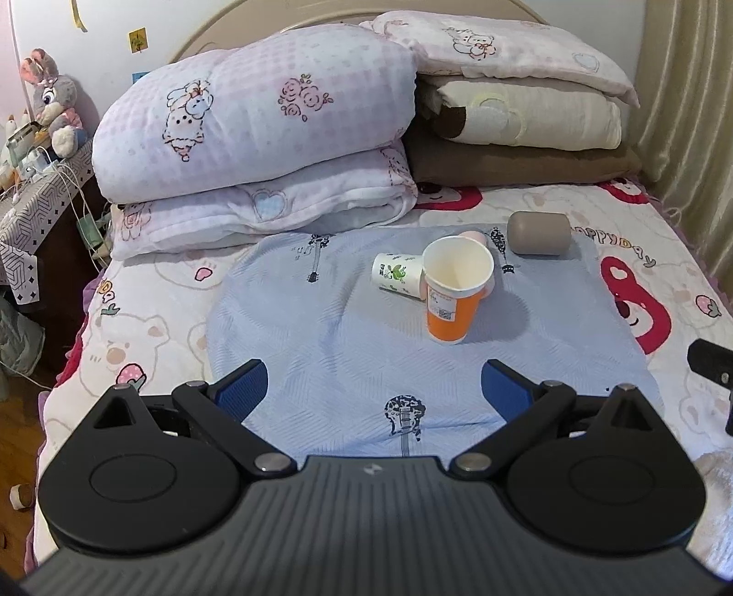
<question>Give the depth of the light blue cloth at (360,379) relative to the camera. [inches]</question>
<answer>Roughly 17.0 inches from the viewpoint.</answer>
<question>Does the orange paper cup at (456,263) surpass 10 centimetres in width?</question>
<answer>No</answer>
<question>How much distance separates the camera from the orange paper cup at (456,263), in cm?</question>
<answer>About 40.7 centimetres.</answer>
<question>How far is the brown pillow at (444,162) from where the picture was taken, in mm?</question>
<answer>690 millimetres, roughly.</answer>
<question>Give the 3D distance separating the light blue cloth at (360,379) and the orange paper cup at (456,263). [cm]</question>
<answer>Somewhere around 19.2 centimetres.</answer>
